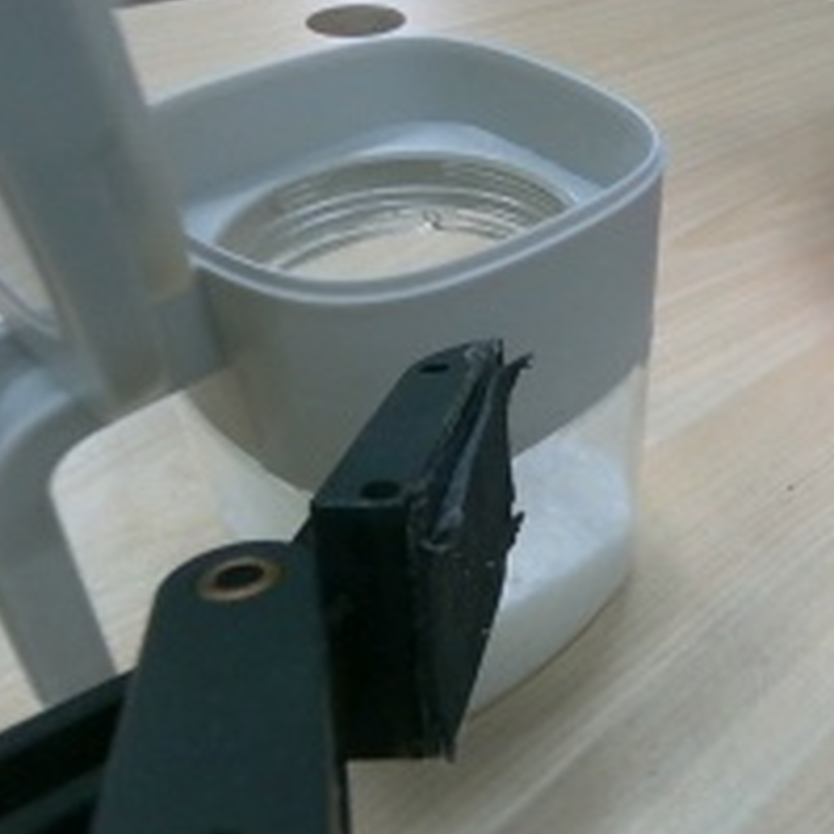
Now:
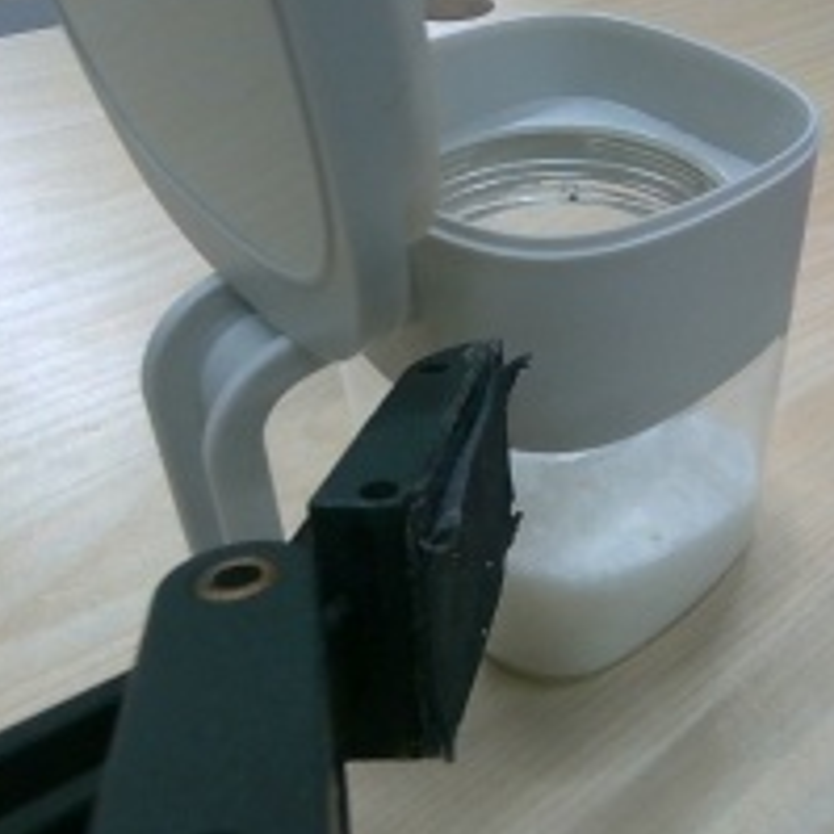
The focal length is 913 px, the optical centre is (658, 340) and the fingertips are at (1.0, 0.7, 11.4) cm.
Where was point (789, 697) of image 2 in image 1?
[663, 739]
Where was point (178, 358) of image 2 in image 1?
out of view
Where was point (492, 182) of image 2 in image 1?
[346, 211]
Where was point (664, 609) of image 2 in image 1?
[534, 651]
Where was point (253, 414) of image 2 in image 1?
[30, 476]
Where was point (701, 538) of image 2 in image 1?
[572, 575]
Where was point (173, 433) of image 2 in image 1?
out of view
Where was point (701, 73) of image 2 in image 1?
[554, 94]
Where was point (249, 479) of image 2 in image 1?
[29, 546]
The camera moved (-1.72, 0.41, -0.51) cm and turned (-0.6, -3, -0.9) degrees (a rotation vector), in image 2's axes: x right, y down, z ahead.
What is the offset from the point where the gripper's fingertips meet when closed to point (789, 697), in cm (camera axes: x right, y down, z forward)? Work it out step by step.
In image 1: (663, 739)
Lens distortion: small
Without the rotation = (663, 739) rotated by (0.6, 3, 0.9) degrees = (705, 729)
Parallax in x = 705 - 789 = -84 px
Pixels from centre = 705 - 658 = 47 px
Depth = (focal length × move right - pixels from centre × move ahead) / parallax = (913 × (-1.72) - 47 × (-0.51)) / (-84) = (-1570.36 - (-23.97)) / (-84) = -1546.39 / (-84) = 18.4 cm
Right of the camera = (x - centre x) × depth / focal length = (789 - 658) × 18.4 / 913 = 2.6 cm
Down from the camera = (y - centre y) × depth / focal length = (697 - 340) × 18.4 / 913 = 7.2 cm
Offset = (right, down, depth) - fingertips = (2.6, 7.2, 18.4) - (1.0, 0.7, 11.4) = (1.6, 6.5, 7.0) cm
If I closed now, would that point be between the fingertips? no
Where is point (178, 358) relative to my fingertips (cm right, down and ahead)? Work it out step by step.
In image 1: out of view, so can't triangulate
Estimated depth ≈ 12.4 cm
Right of the camera = (x - centre x) × depth / focal length = (178 - 658) × 12.4 / 913 = -6.5 cm
Down from the camera = (y - centre y) × depth / focal length = (358 - 340) × 12.4 / 913 = 0.2 cm
Offset = (right, down, depth) - fingertips = (-6.5, 0.2, 12.4) - (1.0, 0.7, 11.4) = (-7.5, -0.5, 1.0) cm
If I closed now, would that point be between the fingertips? no
